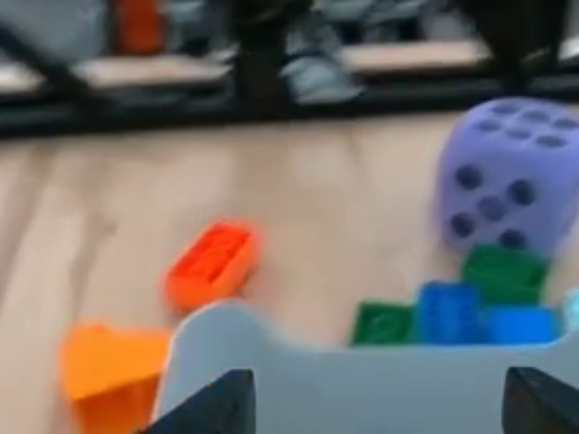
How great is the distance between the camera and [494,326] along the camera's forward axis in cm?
32.1

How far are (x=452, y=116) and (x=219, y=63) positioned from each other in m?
0.228

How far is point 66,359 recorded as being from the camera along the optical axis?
0.312 m

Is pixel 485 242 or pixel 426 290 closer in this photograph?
pixel 426 290

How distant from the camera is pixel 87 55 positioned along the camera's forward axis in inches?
104.34

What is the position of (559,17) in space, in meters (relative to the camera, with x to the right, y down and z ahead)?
(0.142, -0.104, 0.362)

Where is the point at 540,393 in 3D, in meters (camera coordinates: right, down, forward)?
(0.034, 0.024, 0.089)

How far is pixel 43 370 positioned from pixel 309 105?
0.338 meters

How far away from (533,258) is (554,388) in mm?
309

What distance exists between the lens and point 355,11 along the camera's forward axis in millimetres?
2163

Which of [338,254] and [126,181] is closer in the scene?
[338,254]

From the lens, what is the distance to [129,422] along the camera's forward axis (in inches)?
12.19

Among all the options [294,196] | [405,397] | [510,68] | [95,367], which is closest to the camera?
[405,397]

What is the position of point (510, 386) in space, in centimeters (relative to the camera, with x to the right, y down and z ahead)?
(3.4, 2.6, 10.0)

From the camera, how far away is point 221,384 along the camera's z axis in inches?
3.78

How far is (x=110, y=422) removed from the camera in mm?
305

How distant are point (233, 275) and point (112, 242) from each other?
107 mm

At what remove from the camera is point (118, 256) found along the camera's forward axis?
0.434 metres

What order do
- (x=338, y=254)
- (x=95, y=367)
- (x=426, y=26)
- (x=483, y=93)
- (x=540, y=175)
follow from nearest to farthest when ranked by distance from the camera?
(x=95, y=367) → (x=540, y=175) → (x=338, y=254) → (x=483, y=93) → (x=426, y=26)

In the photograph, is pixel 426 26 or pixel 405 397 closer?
pixel 405 397

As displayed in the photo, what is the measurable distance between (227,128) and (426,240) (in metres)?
0.226

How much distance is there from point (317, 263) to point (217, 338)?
6.75 inches

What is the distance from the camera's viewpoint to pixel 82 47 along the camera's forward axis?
2.656m
